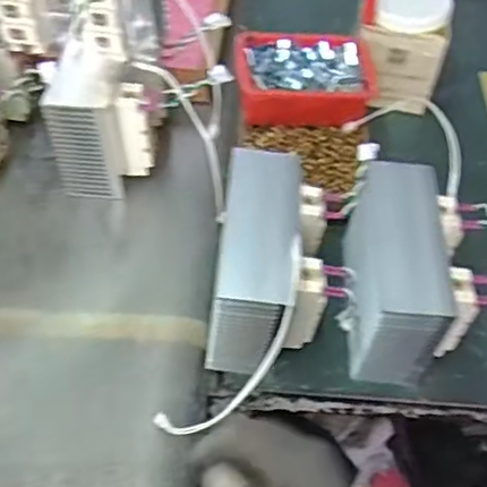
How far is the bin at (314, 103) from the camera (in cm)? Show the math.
Edges: (235, 77), (376, 81)
Real size ~ 15.8 cm
Size in pixels = sqrt((376 - 235)**2 + (81 - 77)**2) = 141 px
Focal length ~ 650 px
Depth = focal length * real size / size in pixels = 650 * 15.8 / 141 = 72.8 cm
